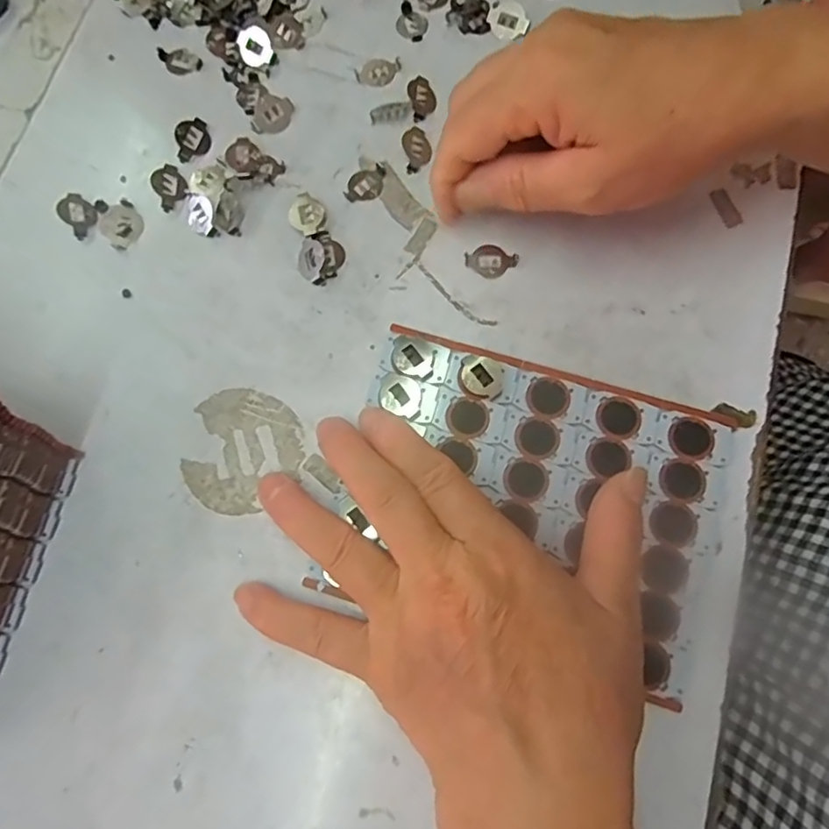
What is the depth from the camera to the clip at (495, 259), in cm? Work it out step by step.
Edges: (465, 253), (506, 271)
Real size across the view ≈ 2.1 cm
Size in pixels = √((506 - 465)² + (271 - 253)²) = 45 px
Focal length ≈ 560 px
Depth = focal length · real size / size in pixels = 560 · 2.1 / 45 = 26.1 cm
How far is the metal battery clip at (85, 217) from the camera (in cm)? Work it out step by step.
Edges: (104, 202), (77, 238)
Real size across the view ≈ 2.1 cm
Size in pixels = √((104 - 77)² + (238 - 202)²) = 45 px
Depth = focal length · real size / size in pixels = 560 · 2.1 / 45 = 26.1 cm
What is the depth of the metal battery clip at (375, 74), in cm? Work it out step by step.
Edges: (355, 71), (398, 71)
Real size across the view ≈ 2.2 cm
Size in pixels = 398 - 355 = 43 px
Depth = focal length · real size / size in pixels = 560 · 2.2 / 43 = 28.7 cm
